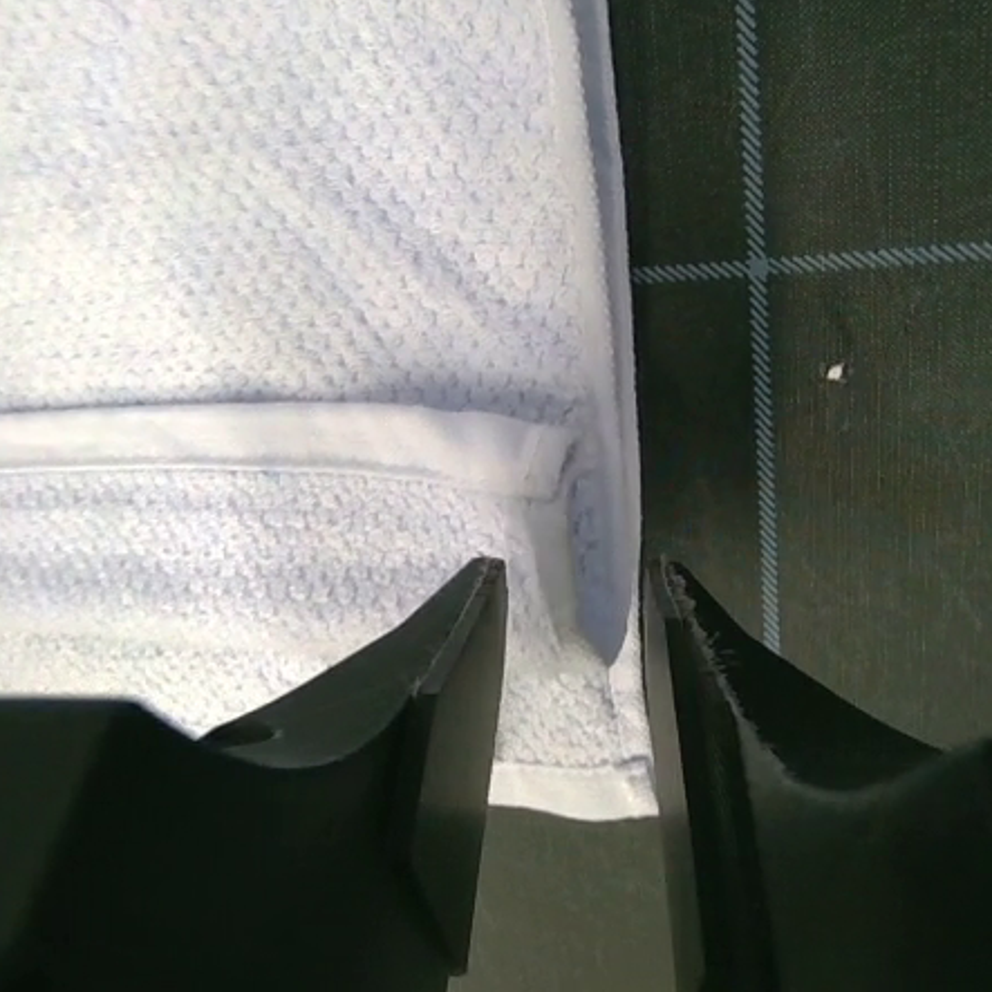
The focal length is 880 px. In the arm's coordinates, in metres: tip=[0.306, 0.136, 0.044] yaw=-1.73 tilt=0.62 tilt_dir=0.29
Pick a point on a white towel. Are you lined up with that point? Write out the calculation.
White towel: at (249, 294)
Spot straight below the gripper: (600, 545)
Offset right in the picture ≈ -0.077 m
Offset up in the picture ≈ 0.043 m
Picture right, in the arm's axes = (cos(yaw), sin(yaw)) = (cos(-1.73), sin(-1.73)) = (-0.159, -0.987)
Picture up, in the arm's axes = (-sin(yaw), cos(yaw)) = (0.987, -0.159)
Move = offset right × picture right + offset up × picture up = -0.077 × (-0.159, -0.987) + 0.043 × (0.987, -0.159) = (0.055, 0.069) m
Target = tip + move = (0.306, 0.136) + (0.055, 0.069) = (0.361, 0.205) m
Length of the move = √(0.055² + 0.069²) = 0.088 m
Lined up (within 0.02 m)? 0.088 ≥ 0.02, so no
